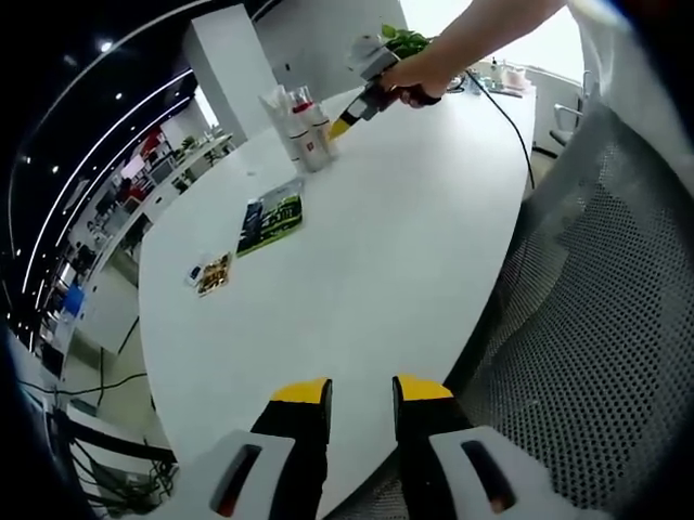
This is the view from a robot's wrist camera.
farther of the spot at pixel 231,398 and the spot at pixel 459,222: spot at pixel 459,222
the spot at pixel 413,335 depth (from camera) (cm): 17
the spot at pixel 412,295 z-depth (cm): 20
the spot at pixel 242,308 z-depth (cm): 24
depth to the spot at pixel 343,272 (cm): 23
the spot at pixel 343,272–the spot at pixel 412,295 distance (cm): 7
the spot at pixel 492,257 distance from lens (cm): 19
